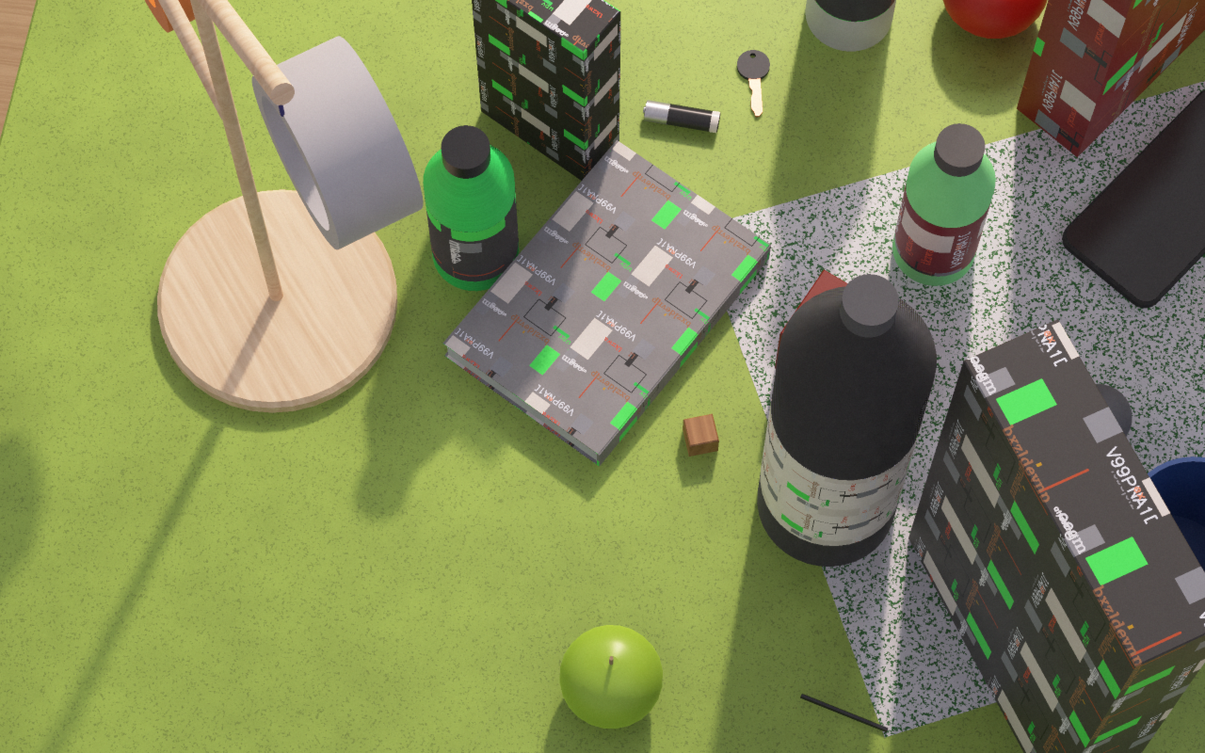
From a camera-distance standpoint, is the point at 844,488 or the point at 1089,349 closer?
the point at 844,488

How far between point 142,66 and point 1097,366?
66.9 centimetres

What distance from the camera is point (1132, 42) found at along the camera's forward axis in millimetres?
1736

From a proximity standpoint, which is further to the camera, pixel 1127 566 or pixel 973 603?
pixel 973 603

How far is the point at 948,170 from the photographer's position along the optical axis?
1688 mm

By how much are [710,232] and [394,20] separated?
10.74 inches

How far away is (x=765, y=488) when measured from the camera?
169.5cm

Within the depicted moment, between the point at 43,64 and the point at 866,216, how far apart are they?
0.56m

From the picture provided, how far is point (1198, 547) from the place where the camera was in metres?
1.74

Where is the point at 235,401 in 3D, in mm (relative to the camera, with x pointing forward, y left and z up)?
(1767, 234, -16)

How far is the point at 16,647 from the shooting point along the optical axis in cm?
171.6

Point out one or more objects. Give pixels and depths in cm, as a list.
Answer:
- box (552, 74): 173.3 cm
- bottle (944, 207): 171.2 cm

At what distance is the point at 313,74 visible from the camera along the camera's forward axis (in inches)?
54.31

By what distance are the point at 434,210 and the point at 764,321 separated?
23.5cm

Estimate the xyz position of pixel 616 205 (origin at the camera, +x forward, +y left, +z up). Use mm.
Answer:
(1810, -9, 112)

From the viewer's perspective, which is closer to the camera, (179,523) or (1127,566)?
(1127,566)

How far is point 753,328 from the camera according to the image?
1.80 metres

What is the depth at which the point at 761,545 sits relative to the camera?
1.74 metres
